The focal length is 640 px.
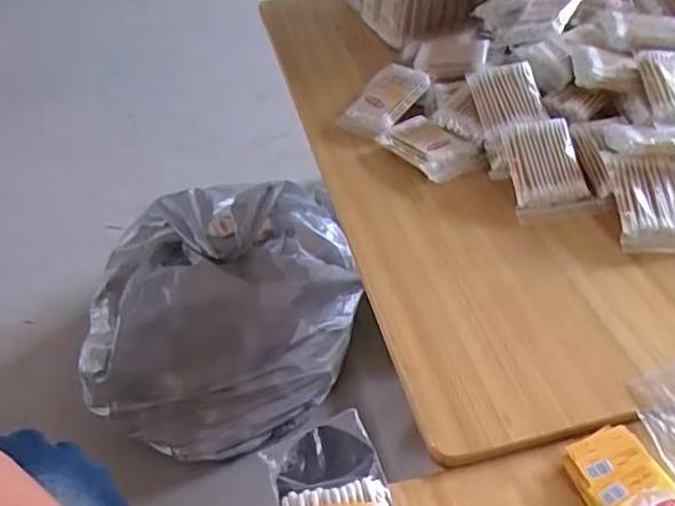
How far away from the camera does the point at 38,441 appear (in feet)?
1.27

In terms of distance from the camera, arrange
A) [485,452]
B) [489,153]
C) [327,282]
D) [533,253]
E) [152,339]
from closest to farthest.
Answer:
[485,452], [533,253], [489,153], [152,339], [327,282]

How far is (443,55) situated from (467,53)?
2.4cm

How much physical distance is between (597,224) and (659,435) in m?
0.18

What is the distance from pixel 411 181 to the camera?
1.807ft

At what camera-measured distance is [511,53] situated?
2.097ft

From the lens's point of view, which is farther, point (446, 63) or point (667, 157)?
point (446, 63)

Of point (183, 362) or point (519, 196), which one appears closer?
point (519, 196)

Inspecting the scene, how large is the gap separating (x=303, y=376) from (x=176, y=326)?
205 millimetres

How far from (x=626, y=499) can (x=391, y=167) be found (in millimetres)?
334

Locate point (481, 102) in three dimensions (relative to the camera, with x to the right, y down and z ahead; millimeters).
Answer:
(131, -138, 585)

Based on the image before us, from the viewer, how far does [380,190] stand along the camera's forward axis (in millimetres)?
543

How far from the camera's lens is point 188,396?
0.93 meters

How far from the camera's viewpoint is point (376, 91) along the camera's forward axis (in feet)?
2.10

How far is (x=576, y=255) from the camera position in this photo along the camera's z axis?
1.559 feet

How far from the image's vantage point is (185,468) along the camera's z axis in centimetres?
94.8

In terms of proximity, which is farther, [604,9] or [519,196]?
[604,9]

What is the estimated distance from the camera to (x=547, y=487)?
1.161 feet

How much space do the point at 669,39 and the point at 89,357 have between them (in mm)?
892

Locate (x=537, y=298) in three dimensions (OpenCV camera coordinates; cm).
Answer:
(14.1, 3.2, 45.1)

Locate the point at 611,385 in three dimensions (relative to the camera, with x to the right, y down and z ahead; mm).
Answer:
(166, 80, 387)

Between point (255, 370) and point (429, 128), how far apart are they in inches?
19.41

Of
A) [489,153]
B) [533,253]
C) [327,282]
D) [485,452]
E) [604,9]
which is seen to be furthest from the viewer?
[327,282]
